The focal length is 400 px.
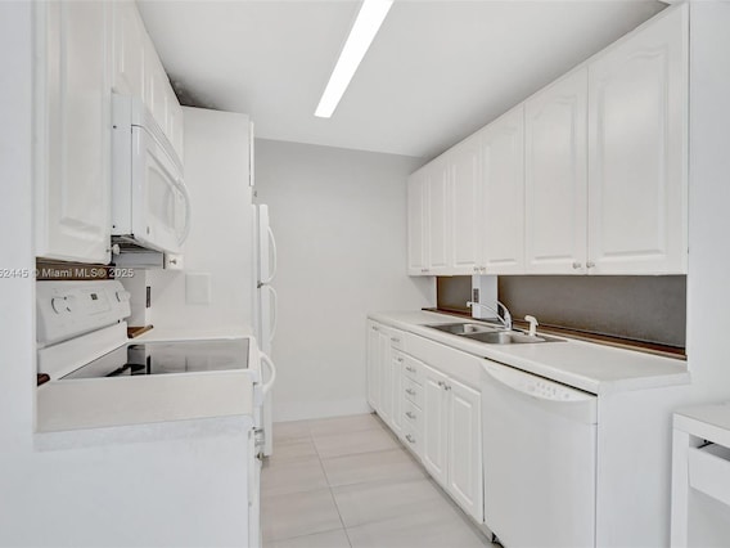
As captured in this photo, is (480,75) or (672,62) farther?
(480,75)

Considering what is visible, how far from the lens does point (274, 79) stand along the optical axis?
242 cm

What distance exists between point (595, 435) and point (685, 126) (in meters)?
1.12

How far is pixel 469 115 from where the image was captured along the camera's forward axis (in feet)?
9.48

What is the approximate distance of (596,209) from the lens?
1730 millimetres

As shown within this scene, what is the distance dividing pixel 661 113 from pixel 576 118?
43 cm

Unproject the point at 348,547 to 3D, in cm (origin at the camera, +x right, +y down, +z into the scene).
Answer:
(-8, 131, 194)

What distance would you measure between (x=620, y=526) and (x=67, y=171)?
6.29 ft

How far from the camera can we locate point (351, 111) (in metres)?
2.88

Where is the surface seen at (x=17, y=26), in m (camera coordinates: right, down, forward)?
(-0.72, -0.51, 0.86)

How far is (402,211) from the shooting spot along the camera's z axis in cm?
395

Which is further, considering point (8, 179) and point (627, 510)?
point (627, 510)

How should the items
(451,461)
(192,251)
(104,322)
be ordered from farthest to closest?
(192,251) > (451,461) > (104,322)

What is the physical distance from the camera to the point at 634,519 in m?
1.32

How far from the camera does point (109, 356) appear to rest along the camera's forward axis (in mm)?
1670

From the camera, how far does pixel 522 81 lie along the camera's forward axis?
7.75 feet

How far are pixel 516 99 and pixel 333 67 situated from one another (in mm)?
1228

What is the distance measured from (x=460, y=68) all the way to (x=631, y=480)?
2089 millimetres

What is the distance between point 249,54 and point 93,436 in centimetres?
195

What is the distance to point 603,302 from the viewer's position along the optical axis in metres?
2.17

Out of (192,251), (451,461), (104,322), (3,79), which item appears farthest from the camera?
(192,251)

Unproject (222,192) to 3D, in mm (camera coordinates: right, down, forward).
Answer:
(-918, -530, 2648)
